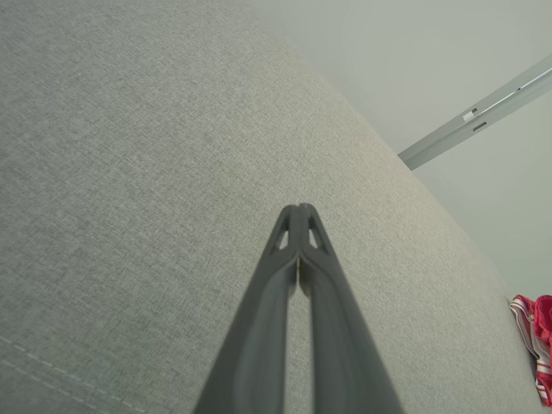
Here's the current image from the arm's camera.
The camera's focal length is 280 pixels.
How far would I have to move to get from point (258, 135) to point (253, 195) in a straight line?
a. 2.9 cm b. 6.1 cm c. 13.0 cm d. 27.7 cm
b
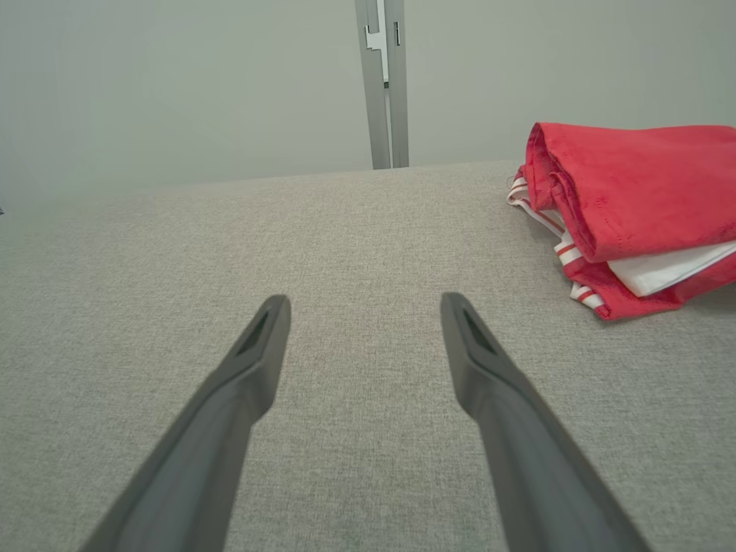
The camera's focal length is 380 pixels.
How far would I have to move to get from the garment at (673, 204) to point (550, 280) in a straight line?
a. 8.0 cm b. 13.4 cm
a
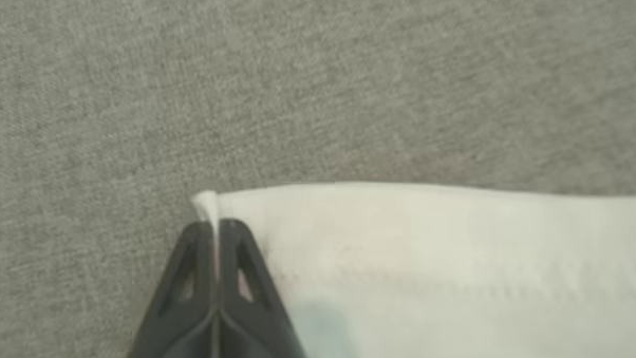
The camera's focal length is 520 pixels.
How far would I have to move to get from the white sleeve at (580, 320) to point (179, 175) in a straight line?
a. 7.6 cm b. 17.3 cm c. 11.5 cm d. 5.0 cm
a
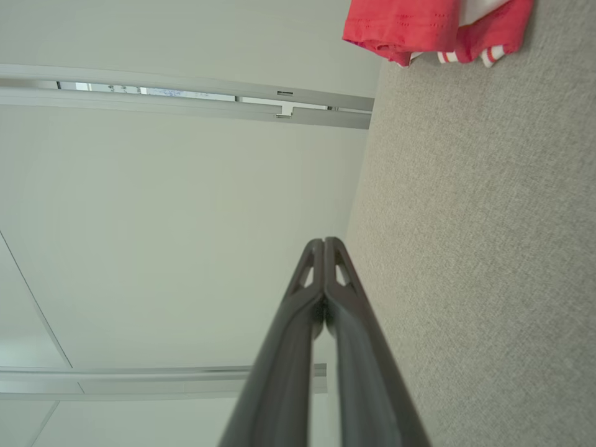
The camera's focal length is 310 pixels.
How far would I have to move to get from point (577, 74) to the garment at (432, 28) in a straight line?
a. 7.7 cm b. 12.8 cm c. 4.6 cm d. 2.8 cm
a
